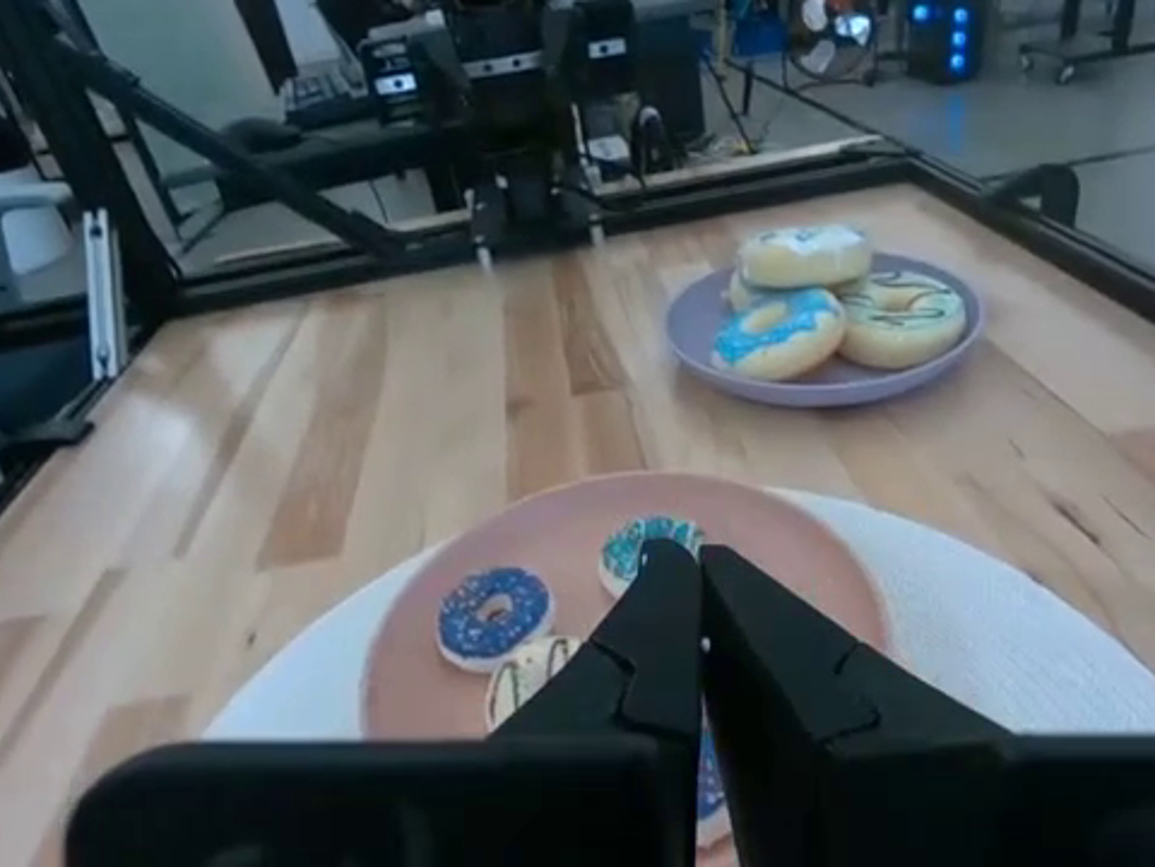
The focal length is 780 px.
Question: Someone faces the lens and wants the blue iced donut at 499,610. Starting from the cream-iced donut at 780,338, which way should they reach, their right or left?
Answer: right

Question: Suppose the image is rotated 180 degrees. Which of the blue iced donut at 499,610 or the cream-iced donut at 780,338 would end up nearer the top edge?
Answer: the blue iced donut

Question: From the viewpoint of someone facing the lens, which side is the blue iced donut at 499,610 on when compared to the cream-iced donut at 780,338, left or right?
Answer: right

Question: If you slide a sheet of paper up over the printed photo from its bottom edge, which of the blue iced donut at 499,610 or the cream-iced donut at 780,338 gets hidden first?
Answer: the blue iced donut

